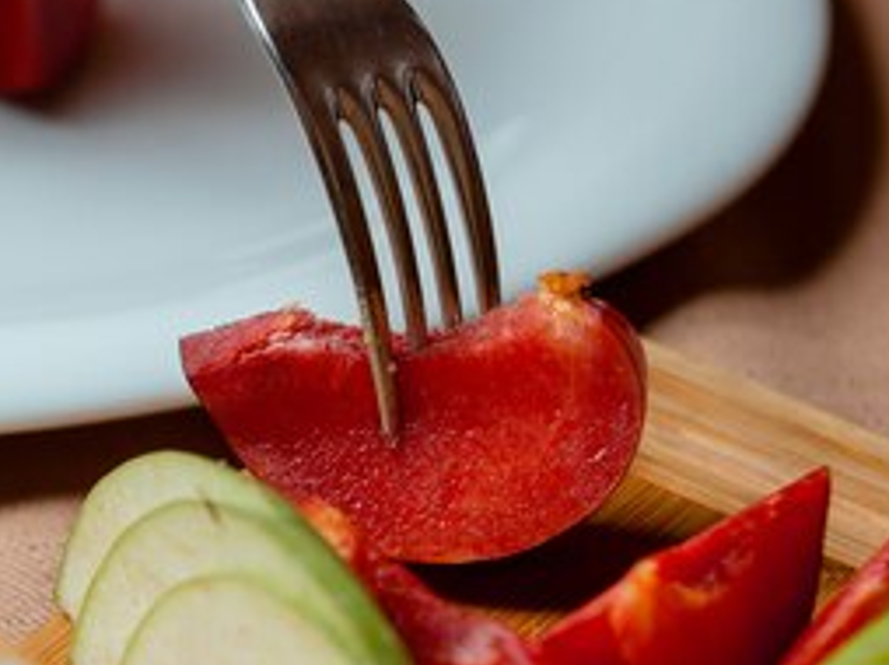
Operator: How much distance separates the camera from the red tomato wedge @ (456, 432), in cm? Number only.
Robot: 51.9
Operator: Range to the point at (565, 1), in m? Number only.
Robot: 0.654
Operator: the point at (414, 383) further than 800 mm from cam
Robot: no
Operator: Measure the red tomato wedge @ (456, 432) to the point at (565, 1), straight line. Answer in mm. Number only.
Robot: 150
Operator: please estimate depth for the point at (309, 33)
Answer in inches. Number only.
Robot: 21.4
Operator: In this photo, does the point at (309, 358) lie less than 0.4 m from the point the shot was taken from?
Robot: no
